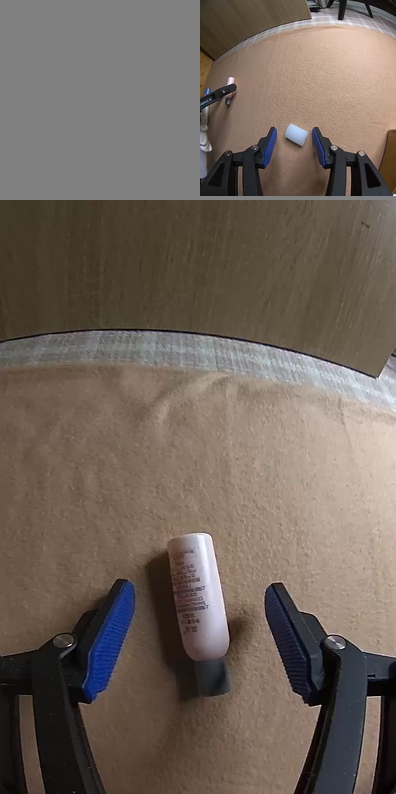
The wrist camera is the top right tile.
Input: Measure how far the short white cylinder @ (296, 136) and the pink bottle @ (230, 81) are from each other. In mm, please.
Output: approximately 210 mm
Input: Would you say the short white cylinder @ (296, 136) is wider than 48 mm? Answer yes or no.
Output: no
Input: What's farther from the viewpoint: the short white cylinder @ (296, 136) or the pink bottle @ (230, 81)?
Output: the pink bottle
